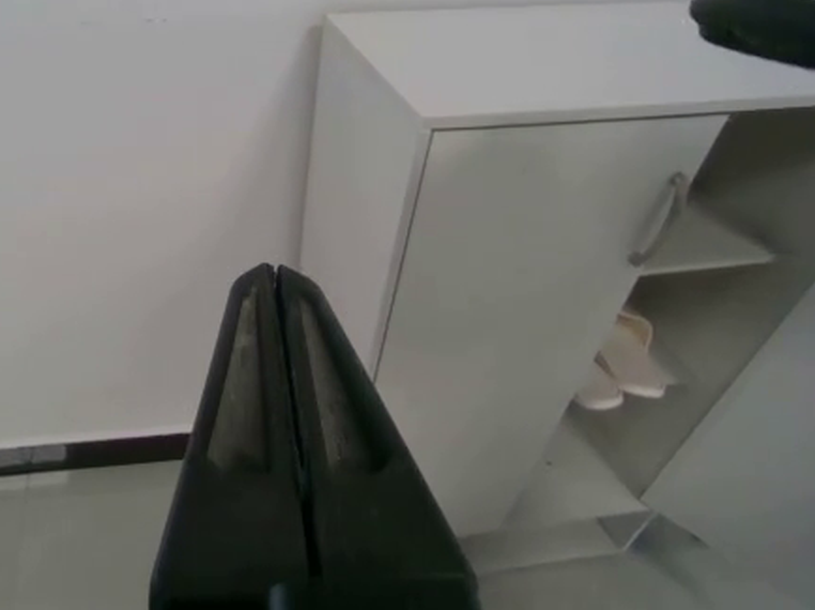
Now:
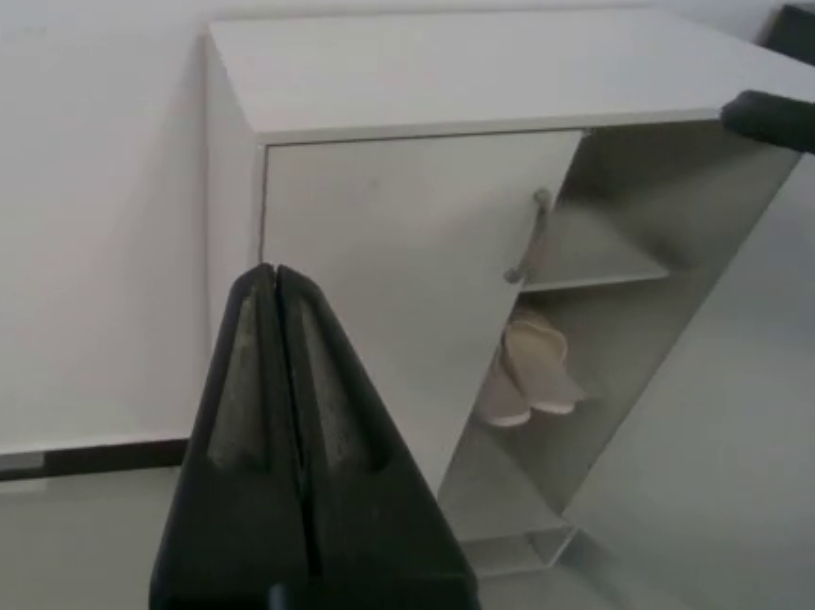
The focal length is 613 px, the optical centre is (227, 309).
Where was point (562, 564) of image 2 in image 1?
[636, 548]
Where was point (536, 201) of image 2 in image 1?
[671, 185]
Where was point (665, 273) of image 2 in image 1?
[771, 257]
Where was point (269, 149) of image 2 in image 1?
[434, 133]
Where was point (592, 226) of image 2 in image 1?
[688, 213]
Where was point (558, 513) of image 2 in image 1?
[637, 497]
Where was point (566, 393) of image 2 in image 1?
[655, 377]
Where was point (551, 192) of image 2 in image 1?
[687, 176]
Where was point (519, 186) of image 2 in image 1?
[655, 171]
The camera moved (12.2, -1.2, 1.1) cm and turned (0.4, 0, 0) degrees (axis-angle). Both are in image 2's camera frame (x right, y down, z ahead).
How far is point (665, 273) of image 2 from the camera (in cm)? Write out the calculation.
Same point in image 1: (771, 257)
Lens distortion: too large to triangulate
Depth ≈ 65.2 cm
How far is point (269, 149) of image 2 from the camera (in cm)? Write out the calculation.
Same point in image 1: (434, 133)
Lens distortion: small
Without the rotation = (434, 133) rotated by (-0.4, 0, 0) degrees = (434, 138)
Disparity in x = 434 - 269 = 165 px
Pixels from centre = 434 - 227 = 207 px
Depth = (focal length · move right - pixels from centre · move ahead) / disparity = (613 · 12.2 - 207 · 1.1) / 165 = (7478.6 - 227.7) / 165 = 7250.9 / 165 = 43.9 cm
